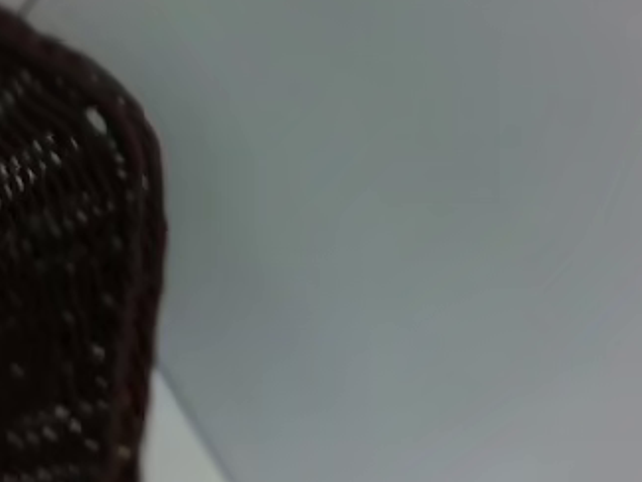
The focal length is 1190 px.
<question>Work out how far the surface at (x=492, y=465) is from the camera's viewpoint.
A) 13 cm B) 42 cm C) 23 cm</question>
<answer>B</answer>
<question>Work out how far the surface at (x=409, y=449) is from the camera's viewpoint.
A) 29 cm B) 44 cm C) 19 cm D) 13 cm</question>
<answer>B</answer>
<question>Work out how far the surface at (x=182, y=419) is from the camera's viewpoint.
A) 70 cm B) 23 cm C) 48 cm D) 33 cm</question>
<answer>C</answer>
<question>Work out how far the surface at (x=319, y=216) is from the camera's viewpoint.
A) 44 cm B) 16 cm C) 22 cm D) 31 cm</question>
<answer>A</answer>
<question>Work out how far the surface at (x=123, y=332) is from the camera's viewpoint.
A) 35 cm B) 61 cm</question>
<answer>A</answer>
